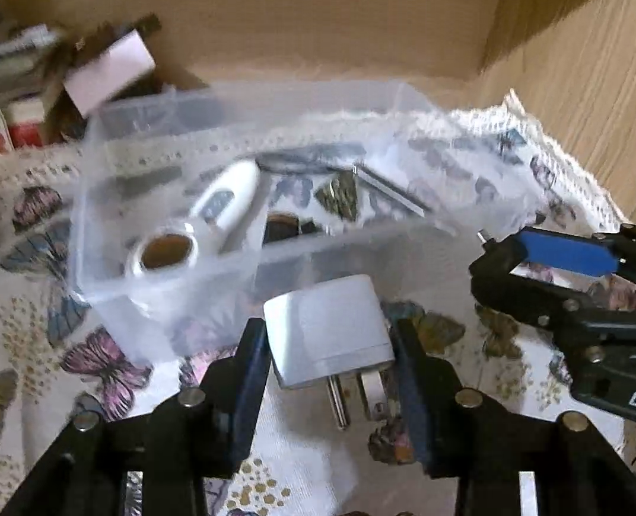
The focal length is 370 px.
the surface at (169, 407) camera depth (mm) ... 74
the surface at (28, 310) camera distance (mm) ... 170
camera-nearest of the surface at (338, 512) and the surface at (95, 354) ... surface at (338, 512)
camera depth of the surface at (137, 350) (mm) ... 157
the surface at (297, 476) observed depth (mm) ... 148
